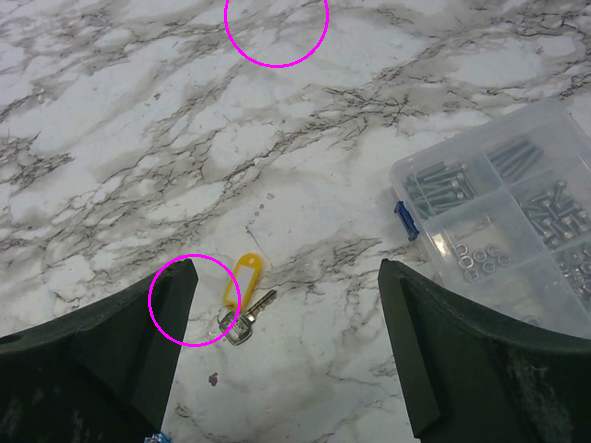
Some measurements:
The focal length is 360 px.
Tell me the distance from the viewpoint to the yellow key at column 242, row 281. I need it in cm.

Roughly 29.4 cm

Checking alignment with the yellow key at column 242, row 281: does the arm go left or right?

Left

